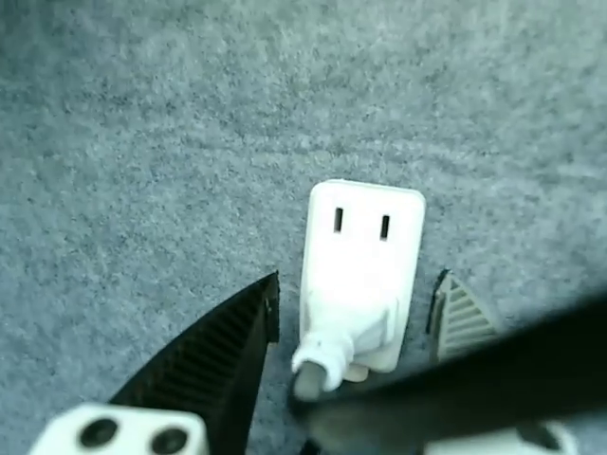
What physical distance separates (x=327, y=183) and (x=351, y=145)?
0.01 meters

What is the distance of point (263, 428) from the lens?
0.465 ft

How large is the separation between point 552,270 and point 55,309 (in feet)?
0.54

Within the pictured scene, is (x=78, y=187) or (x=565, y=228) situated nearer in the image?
(x=565, y=228)

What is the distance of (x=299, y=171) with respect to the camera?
12.3cm

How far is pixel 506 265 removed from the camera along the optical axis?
0.366 feet

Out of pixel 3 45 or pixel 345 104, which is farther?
pixel 3 45

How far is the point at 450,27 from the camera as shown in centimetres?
10.6

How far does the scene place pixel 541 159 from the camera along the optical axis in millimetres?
105

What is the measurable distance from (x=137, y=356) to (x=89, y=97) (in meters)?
0.09

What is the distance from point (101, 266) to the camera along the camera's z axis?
5.90 inches

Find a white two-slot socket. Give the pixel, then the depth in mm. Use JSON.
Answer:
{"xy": [365, 255], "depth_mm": 113}

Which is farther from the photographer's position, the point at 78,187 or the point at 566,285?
the point at 78,187

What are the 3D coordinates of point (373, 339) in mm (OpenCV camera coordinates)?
(18, 28, 109)

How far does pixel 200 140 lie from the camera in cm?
13.1

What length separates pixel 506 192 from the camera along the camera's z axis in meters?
0.11

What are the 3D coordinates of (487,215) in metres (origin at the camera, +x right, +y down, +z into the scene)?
(0.048, -0.003, 0.111)

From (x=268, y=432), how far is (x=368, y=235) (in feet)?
0.25
